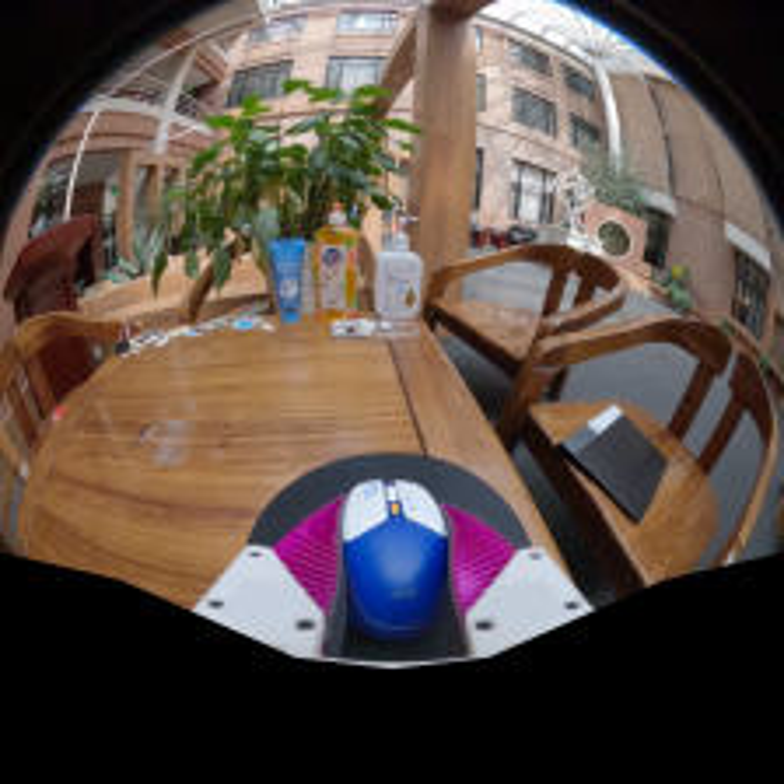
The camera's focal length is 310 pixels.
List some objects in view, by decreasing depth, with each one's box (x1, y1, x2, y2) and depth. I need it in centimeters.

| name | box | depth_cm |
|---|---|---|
| wooden chair | [424, 245, 626, 378] | 96.9 |
| white pump bottle | [374, 217, 424, 322] | 52.0 |
| black notebook | [560, 406, 668, 522] | 50.1 |
| blue tube | [270, 238, 304, 322] | 48.8 |
| yellow liquid bottle | [315, 203, 360, 322] | 47.4 |
| black round mouse pad | [248, 452, 528, 662] | 25.5 |

